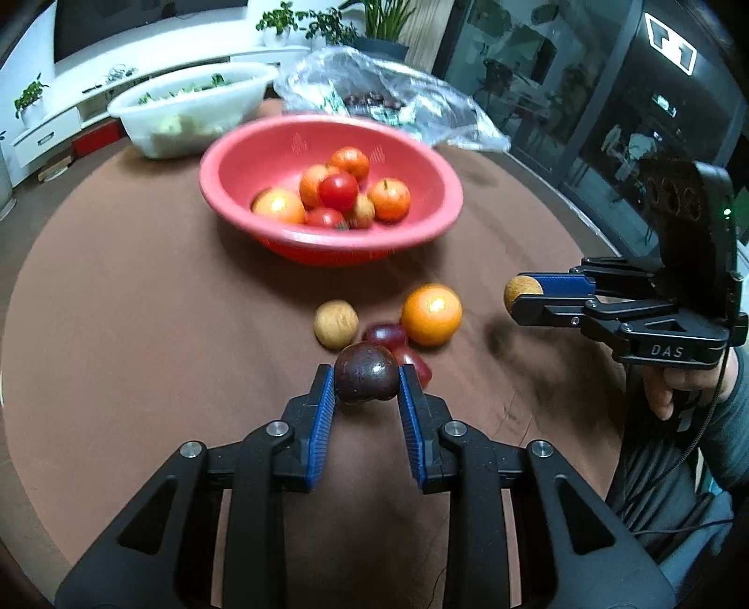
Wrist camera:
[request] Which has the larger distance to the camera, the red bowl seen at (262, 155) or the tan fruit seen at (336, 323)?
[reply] red bowl
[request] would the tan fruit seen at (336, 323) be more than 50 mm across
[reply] No
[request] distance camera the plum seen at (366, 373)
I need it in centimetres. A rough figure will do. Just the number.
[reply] 11
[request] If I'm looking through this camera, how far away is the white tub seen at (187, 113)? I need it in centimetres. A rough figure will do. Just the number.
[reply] 21
